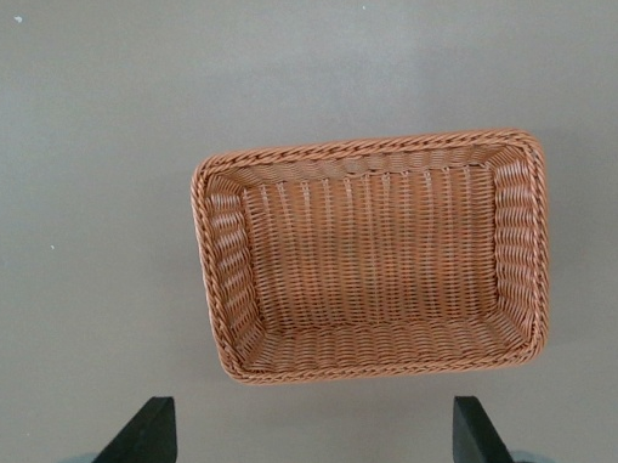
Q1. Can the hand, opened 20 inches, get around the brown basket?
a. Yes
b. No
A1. a

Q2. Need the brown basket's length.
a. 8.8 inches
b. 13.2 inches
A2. b

